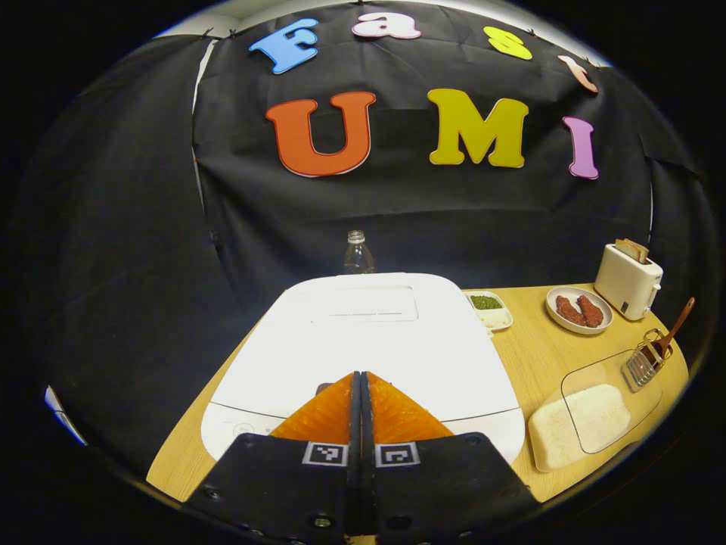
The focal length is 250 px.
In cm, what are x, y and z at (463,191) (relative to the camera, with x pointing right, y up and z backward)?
(30.4, 28.2, -65.2)

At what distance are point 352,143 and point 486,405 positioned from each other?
0.72 m

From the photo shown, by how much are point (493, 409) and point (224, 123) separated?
3.138 ft

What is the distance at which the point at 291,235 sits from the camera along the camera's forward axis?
2.427 feet

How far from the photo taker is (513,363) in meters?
0.34

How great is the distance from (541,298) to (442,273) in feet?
1.14

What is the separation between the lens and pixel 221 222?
2.351 feet

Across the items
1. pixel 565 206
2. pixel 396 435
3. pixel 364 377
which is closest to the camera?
pixel 396 435

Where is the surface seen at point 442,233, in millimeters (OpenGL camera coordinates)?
(246, 139, -719)

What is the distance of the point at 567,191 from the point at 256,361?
1.01m

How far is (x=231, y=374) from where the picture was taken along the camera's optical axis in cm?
17.8

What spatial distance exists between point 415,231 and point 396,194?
0.14 meters

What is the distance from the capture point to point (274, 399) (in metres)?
0.15

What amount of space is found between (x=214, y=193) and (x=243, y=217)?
6.04 inches

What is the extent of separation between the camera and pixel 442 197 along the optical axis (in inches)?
26.28

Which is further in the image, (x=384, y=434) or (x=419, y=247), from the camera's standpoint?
(x=419, y=247)

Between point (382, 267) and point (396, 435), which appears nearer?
point (396, 435)

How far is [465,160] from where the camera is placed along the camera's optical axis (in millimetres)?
607

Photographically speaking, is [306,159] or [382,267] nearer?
[306,159]

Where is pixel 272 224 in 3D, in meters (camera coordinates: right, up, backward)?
(-0.290, 0.175, -0.723)

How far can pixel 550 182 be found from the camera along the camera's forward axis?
1.922 feet

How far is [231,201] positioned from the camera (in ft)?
2.25

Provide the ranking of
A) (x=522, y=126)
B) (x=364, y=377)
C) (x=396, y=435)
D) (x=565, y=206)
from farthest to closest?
(x=565, y=206)
(x=522, y=126)
(x=364, y=377)
(x=396, y=435)
